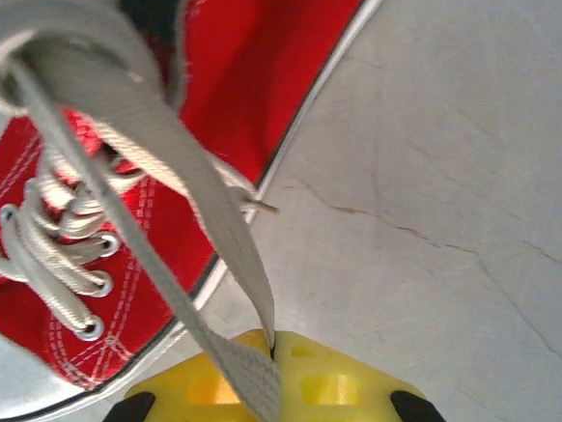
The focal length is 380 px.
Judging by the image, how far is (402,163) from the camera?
13.1cm

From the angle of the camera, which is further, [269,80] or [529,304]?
[529,304]

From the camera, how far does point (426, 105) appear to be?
0.126m

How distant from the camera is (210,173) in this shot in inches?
3.07

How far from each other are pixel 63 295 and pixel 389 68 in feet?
0.422

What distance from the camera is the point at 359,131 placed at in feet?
0.431

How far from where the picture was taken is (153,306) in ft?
0.414

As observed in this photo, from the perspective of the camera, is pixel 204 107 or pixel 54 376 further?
pixel 54 376

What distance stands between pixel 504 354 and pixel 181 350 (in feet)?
0.420

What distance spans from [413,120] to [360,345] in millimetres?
87

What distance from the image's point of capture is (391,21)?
122mm

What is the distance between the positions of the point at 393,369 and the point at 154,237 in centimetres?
10.5

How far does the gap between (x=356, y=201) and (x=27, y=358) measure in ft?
0.418

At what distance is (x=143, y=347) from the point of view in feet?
0.433

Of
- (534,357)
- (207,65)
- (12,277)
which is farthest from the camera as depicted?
(534,357)

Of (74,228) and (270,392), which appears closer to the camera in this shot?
(270,392)

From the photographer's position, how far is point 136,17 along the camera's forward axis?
0.269ft

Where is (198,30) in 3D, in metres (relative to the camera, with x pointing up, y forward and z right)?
(0.043, 0.089, -0.020)

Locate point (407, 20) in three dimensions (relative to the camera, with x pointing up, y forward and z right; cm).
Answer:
(6.0, 12.1, 4.0)

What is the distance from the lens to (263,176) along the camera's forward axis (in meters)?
0.121

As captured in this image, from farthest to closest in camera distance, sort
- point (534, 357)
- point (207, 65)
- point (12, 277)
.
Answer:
point (534, 357), point (12, 277), point (207, 65)

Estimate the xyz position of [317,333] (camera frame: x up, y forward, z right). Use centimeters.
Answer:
(-4.9, 15.2, 1.4)

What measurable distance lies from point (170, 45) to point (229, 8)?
17 millimetres
